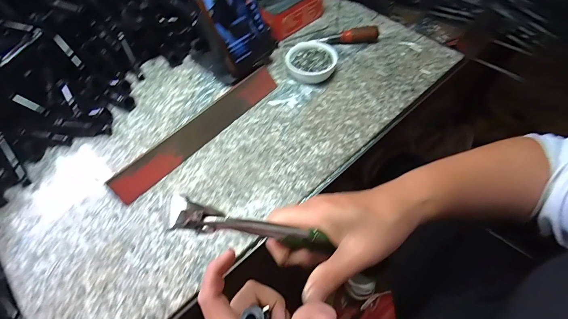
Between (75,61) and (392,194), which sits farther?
(75,61)

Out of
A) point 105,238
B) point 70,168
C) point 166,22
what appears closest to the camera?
point 105,238

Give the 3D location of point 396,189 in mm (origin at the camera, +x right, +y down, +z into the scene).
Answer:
(97, 26, 270)

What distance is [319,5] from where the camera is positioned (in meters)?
0.54

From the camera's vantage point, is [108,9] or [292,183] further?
[108,9]

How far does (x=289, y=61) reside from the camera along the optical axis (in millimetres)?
465

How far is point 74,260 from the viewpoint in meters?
0.33

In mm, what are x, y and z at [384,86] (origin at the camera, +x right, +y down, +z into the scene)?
(149, -108, 462)

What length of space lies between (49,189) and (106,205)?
0.09 meters

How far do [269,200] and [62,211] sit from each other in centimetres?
24.1

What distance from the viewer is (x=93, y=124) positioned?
0.42 meters

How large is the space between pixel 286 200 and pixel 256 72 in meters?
0.20

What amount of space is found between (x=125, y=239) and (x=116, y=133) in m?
0.16

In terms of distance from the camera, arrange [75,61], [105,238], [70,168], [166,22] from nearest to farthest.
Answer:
1. [105,238]
2. [70,168]
3. [75,61]
4. [166,22]

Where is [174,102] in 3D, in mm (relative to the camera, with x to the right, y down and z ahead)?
(-160, -83, 458)

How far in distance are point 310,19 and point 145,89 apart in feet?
0.98

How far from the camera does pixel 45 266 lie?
0.33m

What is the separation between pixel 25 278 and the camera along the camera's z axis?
322mm

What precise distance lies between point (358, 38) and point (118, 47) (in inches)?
14.59

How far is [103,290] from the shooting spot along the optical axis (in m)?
0.31

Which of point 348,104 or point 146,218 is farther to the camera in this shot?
point 348,104

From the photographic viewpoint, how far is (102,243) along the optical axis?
13.35 inches

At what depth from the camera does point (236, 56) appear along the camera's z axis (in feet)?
1.47
